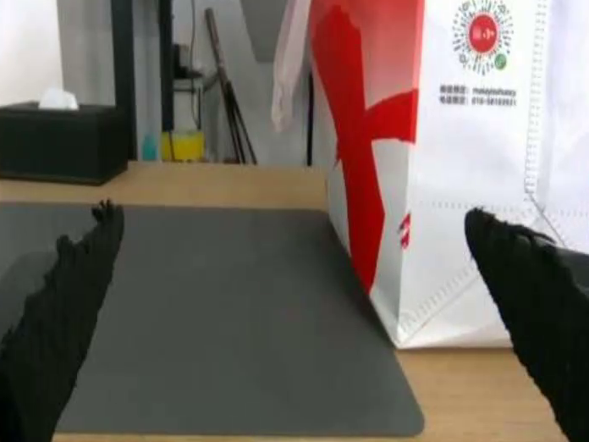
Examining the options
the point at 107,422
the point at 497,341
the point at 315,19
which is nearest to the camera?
the point at 107,422

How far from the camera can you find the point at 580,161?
340mm

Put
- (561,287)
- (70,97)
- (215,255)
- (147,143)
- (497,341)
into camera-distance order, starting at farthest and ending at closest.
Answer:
(147,143) → (70,97) → (215,255) → (497,341) → (561,287)

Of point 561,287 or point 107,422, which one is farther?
point 107,422

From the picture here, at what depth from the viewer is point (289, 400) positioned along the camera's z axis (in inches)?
12.32

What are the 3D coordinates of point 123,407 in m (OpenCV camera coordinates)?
(-0.124, 0.102, 0.291)

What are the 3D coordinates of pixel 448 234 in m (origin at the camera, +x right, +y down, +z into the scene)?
(0.124, 0.008, 0.345)

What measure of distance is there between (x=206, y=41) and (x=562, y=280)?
3.029m

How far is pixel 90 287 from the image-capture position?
0.097 meters

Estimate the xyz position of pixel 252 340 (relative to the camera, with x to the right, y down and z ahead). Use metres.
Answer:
(-0.038, 0.080, 0.365)

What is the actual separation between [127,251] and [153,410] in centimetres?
23.2

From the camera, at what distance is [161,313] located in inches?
15.21

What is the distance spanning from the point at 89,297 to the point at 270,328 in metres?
0.294

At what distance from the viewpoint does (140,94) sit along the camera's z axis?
3.735ft

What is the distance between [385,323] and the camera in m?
0.372

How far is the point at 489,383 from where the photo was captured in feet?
1.141

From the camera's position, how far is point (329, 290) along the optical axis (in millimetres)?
447

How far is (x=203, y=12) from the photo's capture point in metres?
2.845

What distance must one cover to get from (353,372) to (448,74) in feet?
0.627

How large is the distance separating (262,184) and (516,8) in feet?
1.635

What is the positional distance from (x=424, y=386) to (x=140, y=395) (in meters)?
0.222

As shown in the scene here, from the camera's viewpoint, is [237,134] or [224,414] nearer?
[224,414]

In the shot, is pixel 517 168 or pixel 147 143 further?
pixel 147 143
